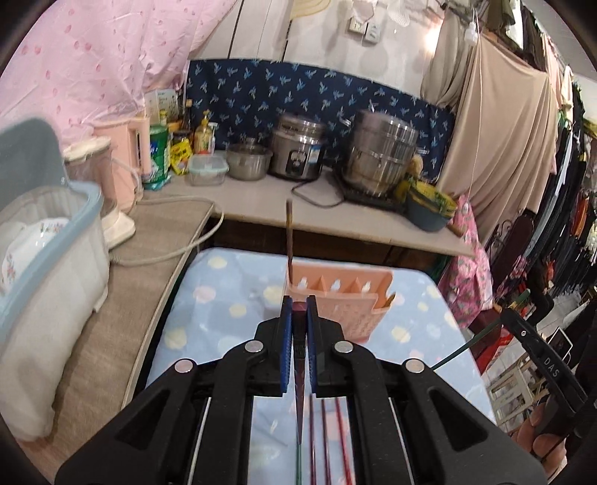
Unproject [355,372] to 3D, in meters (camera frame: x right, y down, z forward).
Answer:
(0.017, 0.040, 0.060)

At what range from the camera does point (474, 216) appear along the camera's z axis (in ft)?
3.90

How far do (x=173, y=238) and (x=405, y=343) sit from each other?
21.95 inches

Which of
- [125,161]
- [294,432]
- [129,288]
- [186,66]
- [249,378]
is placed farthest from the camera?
[186,66]

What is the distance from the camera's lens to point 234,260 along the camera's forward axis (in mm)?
541

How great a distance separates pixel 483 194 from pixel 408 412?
1527 mm

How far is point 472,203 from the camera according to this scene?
1.12 metres

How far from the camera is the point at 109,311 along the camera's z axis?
27.1 cm

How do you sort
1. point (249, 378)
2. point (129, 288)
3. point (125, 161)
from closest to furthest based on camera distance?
1. point (249, 378)
2. point (129, 288)
3. point (125, 161)

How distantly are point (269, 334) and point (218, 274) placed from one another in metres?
0.44

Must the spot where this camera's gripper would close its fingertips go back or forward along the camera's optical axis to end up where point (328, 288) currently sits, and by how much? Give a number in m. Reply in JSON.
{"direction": "forward", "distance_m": 0.260}

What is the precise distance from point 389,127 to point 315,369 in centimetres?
85.2

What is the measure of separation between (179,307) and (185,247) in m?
0.12

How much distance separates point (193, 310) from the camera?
39.9cm

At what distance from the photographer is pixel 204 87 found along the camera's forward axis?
0.89 meters

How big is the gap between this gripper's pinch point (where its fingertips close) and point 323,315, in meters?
0.23

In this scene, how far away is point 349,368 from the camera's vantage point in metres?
0.07

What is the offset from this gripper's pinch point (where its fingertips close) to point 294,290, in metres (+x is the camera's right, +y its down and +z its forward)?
(-0.006, 0.033, 0.181)

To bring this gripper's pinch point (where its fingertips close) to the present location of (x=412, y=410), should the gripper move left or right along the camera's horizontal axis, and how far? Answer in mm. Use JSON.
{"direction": "right", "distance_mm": 32}

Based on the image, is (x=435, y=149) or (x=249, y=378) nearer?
(x=249, y=378)

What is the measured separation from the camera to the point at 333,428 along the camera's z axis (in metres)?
0.27

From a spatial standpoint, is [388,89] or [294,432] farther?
[388,89]

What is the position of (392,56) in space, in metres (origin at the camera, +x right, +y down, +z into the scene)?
(0.523, -1.033, 0.888)

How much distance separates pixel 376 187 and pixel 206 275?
70.0 centimetres

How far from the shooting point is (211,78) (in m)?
0.86

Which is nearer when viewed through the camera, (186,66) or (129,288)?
(129,288)

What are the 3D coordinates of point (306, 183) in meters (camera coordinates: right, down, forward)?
(0.033, -0.246, 0.951)
